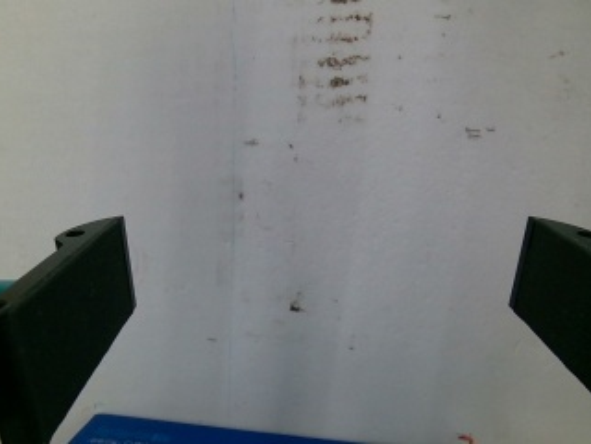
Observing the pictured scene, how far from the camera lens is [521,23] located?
217 mm

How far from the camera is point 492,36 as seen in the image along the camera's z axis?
219 mm

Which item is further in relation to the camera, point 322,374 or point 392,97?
point 322,374

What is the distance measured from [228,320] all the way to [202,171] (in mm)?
94

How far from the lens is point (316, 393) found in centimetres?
25.4

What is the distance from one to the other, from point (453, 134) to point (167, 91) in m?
0.167

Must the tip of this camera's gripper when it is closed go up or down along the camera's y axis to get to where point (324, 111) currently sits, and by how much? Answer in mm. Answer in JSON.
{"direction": "up", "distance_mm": 70}

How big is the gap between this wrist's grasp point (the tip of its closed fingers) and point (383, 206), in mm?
130

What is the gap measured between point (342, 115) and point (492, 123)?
0.083m

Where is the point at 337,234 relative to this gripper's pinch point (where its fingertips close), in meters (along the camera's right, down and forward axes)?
(0.017, 0.000, 0.125)

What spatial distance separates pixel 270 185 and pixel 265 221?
21 millimetres

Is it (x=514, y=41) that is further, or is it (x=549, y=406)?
(x=549, y=406)

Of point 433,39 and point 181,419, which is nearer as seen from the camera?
point 433,39

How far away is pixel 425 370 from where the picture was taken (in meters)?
0.247

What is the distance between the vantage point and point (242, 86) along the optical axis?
0.232 m

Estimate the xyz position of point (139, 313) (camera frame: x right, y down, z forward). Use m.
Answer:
(-0.100, 0.059, 0.255)

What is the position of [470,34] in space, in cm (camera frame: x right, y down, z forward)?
(9.5, -10.2, 22.0)

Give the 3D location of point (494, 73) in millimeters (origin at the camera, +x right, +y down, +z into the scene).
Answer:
(109, -82, 222)

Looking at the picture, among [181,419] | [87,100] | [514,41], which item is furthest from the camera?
[181,419]

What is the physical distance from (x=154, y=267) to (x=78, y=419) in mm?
123

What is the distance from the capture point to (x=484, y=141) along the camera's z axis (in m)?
0.227

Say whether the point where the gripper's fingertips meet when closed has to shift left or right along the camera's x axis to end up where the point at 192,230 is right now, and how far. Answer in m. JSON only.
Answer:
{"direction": "left", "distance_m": 0.070}

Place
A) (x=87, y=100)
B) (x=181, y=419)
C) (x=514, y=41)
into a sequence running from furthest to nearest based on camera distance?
(x=181, y=419) → (x=87, y=100) → (x=514, y=41)

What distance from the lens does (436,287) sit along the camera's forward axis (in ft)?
0.785

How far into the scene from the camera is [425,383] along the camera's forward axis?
0.248 meters

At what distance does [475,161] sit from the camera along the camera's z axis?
8.99 inches

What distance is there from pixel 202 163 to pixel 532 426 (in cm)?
25.7
